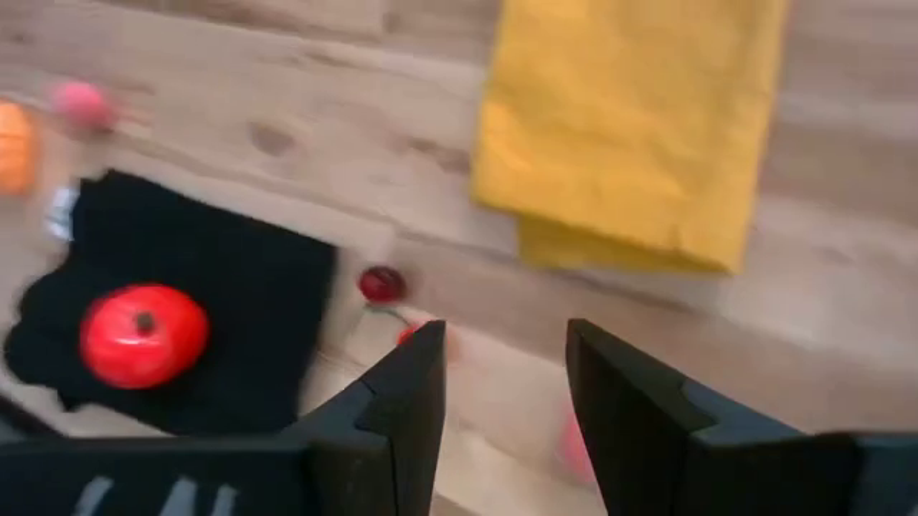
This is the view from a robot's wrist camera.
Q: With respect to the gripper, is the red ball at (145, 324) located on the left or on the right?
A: left
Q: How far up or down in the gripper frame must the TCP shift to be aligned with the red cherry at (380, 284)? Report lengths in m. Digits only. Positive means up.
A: -0.040
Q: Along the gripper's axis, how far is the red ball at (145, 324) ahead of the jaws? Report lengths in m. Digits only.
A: 0.129
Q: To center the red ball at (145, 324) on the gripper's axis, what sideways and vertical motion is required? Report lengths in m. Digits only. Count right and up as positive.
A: (-0.188, -0.067)
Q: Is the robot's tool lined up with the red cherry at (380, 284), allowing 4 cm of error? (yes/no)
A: no
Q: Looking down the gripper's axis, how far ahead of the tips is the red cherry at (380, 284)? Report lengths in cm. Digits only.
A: 12.3
